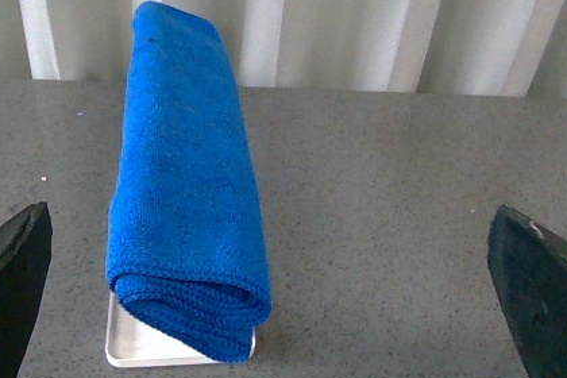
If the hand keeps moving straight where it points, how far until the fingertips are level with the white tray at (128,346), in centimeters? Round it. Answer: About 17 centimeters.
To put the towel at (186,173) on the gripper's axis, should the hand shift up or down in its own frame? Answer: For pointing at the towel at (186,173), the required vertical shift in the end effector's frame is down.
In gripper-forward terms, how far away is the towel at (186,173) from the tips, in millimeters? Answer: Approx. 204 millimeters.
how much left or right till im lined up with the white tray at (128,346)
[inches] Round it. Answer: 3 inches to the left to line up with the white tray at (128,346).
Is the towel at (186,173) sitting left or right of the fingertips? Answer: Easy: left.
